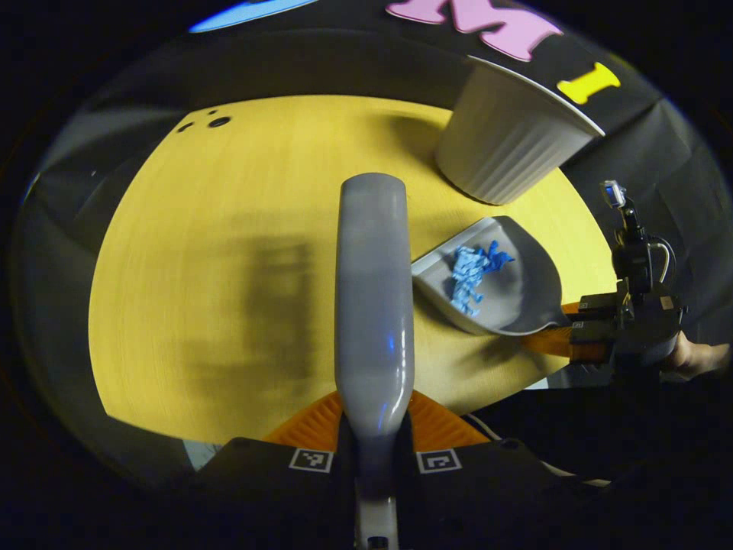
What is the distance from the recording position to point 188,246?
26.0 centimetres

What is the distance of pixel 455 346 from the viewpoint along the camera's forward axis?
26.3 cm

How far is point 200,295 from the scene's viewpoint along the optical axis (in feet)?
0.790

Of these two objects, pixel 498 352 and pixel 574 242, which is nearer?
pixel 498 352

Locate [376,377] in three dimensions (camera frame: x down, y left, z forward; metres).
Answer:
(0.052, -0.004, 0.099)

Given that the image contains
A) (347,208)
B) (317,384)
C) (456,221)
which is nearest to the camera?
(347,208)

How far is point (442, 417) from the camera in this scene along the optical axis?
0.096m

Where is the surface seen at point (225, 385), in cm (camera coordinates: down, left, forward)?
(13.3, 15.4, 20.7)

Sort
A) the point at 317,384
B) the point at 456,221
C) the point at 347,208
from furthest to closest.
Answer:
the point at 456,221 > the point at 317,384 > the point at 347,208

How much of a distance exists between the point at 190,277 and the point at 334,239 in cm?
19.3

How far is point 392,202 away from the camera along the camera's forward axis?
0.423ft

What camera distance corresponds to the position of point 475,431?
7.9cm

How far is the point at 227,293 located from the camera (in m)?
0.247

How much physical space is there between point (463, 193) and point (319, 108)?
1.261 feet

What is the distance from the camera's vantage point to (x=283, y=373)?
0.730 feet

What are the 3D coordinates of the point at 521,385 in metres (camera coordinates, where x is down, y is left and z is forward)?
(0.164, -0.201, 0.242)

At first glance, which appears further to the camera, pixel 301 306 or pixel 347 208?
pixel 301 306

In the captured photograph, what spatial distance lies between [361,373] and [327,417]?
0.110ft

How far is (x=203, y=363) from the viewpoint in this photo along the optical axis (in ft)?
0.694

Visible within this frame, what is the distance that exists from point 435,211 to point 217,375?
0.377 metres

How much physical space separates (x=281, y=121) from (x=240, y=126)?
0.291 ft

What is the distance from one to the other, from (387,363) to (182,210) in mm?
369

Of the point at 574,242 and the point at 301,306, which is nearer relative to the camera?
the point at 301,306
